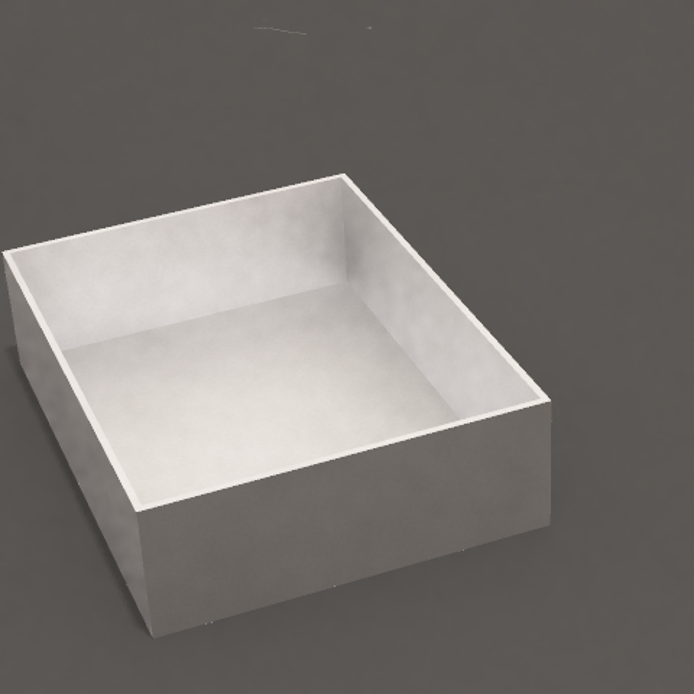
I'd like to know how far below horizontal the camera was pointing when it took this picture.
32 degrees

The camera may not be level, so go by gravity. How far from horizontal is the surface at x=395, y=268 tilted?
90 degrees

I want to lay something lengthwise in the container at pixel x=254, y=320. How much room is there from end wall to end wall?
125 mm

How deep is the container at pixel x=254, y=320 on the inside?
34 mm

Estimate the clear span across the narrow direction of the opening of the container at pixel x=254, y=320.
96 mm

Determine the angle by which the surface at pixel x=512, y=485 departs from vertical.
0 degrees

